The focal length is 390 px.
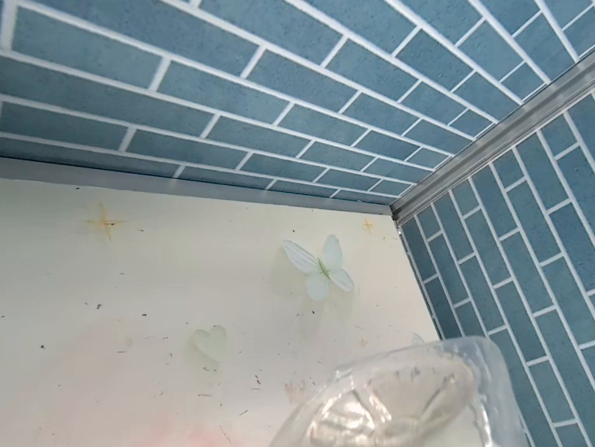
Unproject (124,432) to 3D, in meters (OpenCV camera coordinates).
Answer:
(-0.129, 0.150, 0.304)

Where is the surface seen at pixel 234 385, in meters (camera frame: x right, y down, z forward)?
(-0.058, 0.146, 0.370)

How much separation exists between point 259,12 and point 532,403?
0.621 metres

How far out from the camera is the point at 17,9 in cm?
28.3

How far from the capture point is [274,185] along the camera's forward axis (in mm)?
553

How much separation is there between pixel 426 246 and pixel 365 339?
286mm

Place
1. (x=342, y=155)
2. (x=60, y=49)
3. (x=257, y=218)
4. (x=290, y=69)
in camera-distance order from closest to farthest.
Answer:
1. (x=60, y=49)
2. (x=290, y=69)
3. (x=257, y=218)
4. (x=342, y=155)

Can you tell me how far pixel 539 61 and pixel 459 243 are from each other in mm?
291

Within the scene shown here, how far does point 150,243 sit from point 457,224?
50.6 cm

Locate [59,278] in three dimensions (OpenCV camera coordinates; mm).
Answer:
(-184, 43, 337)

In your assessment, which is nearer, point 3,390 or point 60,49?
point 3,390

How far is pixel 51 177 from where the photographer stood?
15.10 inches

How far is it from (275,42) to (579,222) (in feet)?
1.575

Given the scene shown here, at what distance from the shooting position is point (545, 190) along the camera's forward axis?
1.820 feet

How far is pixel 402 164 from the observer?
0.616m

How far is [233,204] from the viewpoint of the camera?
48.2 cm

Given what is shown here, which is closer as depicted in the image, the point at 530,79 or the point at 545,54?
the point at 545,54

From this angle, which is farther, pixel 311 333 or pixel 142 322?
pixel 311 333

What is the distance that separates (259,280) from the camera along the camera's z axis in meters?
0.448

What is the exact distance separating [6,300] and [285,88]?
0.277 meters

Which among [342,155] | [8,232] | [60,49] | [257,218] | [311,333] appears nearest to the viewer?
[60,49]

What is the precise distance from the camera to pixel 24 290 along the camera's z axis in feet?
1.051

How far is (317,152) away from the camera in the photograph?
1.686 ft
